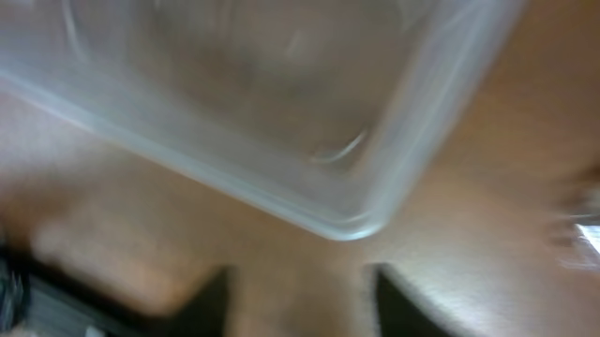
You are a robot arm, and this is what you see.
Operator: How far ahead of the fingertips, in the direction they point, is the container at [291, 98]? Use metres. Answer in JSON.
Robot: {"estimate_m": 0.185}
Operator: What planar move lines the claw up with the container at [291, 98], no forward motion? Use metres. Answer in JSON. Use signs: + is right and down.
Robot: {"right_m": -0.006, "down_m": -0.017}
